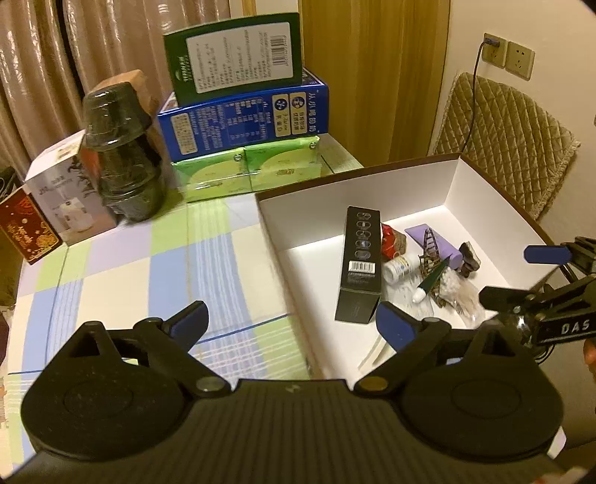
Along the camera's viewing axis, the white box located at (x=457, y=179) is 41.0 centimetres out.
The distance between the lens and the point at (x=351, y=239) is 32.0 centimetres.
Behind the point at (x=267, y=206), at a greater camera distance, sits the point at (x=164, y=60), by 69.5 centimetres.
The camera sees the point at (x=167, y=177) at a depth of 56.4 centimetres.
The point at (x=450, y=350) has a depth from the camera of 7.8 centimetres.
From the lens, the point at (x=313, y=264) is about 39.8 centimetres away.
